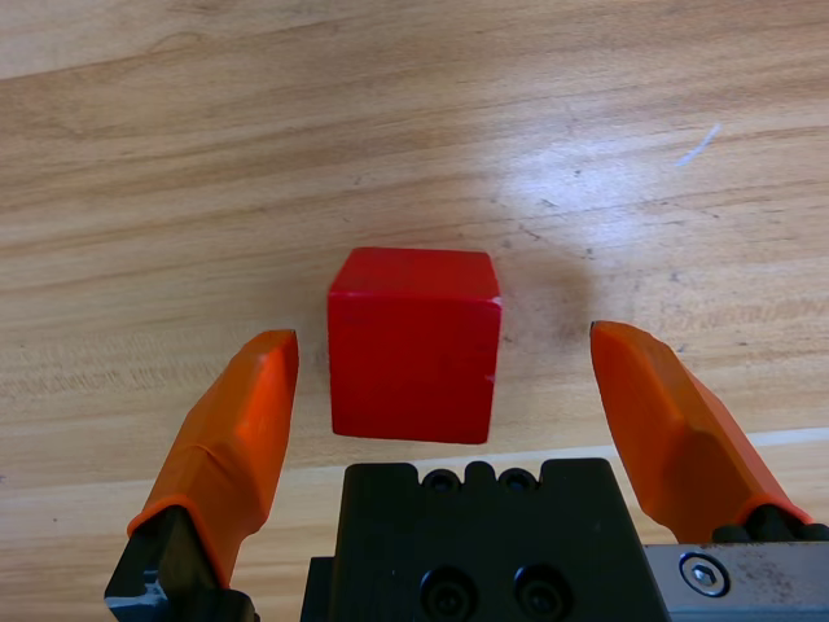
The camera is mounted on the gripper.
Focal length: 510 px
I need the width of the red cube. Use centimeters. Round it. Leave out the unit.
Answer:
4
